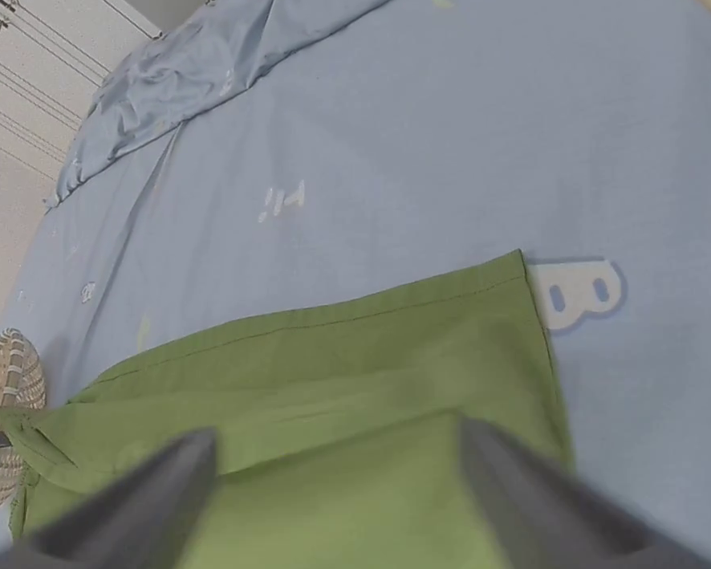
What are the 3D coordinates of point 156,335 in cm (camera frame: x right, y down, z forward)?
(-18.7, 5.3, 37.0)

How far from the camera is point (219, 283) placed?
0.34 meters

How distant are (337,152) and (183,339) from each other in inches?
7.80

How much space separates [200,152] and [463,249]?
39.8 cm

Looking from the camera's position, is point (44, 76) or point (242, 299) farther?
point (44, 76)

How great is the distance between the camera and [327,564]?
6.98 inches

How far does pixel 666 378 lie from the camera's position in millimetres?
141

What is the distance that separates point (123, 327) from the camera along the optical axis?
421mm

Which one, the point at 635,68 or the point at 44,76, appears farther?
the point at 44,76

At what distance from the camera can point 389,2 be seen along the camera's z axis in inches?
14.39

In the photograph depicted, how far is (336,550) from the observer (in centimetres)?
17.8

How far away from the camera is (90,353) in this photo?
450 mm

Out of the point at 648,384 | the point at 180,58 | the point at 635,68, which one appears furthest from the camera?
the point at 180,58

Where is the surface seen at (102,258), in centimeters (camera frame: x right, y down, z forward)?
(-37.6, -3.0, 55.5)

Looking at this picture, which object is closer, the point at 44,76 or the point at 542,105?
the point at 542,105

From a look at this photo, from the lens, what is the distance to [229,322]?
0.30 m

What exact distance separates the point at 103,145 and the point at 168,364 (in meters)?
0.66

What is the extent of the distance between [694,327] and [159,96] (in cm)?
74.1

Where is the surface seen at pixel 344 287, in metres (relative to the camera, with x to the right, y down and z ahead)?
(-0.007, 0.002, 0.256)

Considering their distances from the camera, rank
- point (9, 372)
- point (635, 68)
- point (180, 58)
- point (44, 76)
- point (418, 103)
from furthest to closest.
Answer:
point (44, 76) > point (180, 58) > point (9, 372) > point (418, 103) > point (635, 68)

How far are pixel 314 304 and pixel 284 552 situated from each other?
142 millimetres

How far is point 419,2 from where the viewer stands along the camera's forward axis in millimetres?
333

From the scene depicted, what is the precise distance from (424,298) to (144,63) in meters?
0.79
